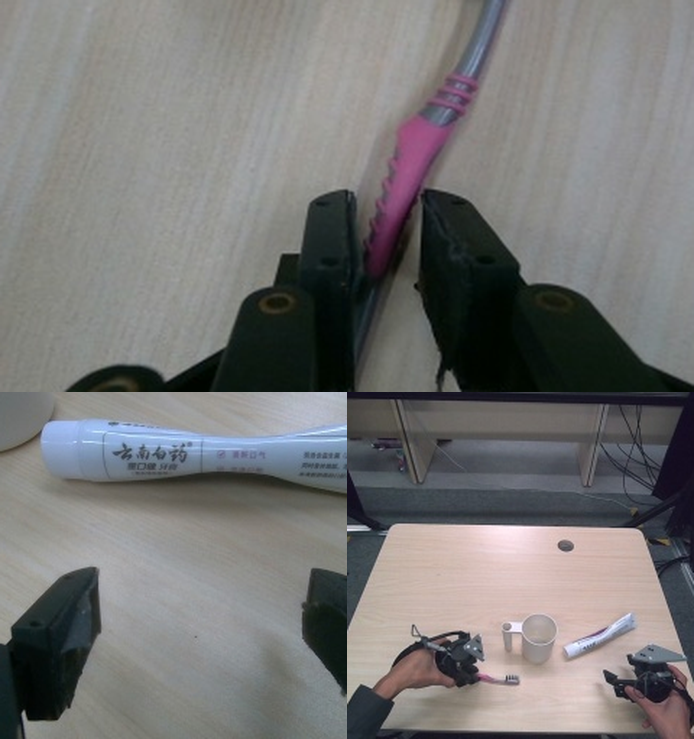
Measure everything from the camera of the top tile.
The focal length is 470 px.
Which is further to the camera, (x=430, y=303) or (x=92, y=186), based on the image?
(x=92, y=186)

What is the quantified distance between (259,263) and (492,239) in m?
0.06

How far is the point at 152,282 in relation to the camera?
115 mm

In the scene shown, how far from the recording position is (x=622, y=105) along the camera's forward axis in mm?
120

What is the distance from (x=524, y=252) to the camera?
11.7cm

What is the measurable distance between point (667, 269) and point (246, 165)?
0.11 meters

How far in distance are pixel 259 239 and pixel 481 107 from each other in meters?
0.07

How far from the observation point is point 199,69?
0.12 m

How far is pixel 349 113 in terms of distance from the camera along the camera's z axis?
11.8 centimetres

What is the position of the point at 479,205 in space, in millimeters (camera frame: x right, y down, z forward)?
(34, 2, 118)

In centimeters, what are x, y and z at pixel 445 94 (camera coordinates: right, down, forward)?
(2.5, -2.6, 11.7)

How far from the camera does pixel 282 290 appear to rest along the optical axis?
71 mm

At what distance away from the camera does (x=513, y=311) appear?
0.228 ft

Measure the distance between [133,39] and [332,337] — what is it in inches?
3.69

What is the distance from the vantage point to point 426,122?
0.12 metres

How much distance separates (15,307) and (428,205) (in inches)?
4.08

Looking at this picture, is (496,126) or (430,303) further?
(496,126)

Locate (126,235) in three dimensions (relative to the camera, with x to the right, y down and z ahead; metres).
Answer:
(-0.055, 0.010, 0.116)

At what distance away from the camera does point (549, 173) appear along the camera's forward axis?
118 mm

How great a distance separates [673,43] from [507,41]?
0.04 meters
